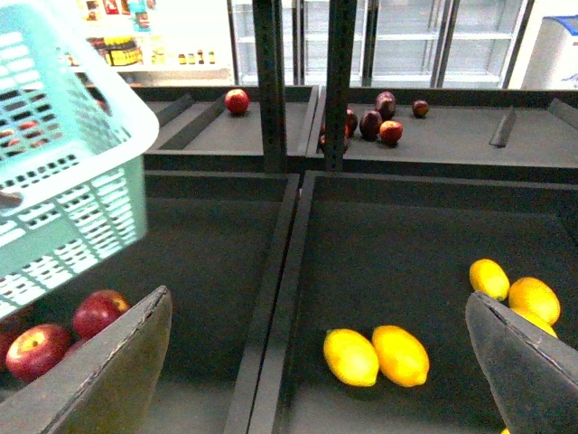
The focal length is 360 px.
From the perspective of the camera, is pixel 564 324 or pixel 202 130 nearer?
pixel 564 324

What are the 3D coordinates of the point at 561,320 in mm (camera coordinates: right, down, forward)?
(449, 164, 587)

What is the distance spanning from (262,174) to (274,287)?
0.392 m

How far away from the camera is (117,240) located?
43.4 centimetres

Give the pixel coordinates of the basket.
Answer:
[63, 181]

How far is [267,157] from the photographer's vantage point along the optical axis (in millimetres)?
924

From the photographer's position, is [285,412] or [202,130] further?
[202,130]

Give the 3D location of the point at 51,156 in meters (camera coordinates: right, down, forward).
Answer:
(-0.359, -0.098, 0.540)

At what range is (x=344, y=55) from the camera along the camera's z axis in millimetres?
770

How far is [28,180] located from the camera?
1.710 feet

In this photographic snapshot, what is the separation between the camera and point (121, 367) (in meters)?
0.074

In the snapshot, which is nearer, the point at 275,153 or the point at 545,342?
the point at 545,342

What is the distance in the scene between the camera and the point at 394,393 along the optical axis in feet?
1.603

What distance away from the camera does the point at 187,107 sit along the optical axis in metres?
1.580

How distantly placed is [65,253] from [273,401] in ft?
0.967

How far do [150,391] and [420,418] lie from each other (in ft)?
1.560

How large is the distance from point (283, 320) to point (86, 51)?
412 millimetres

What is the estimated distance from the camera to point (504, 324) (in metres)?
0.084
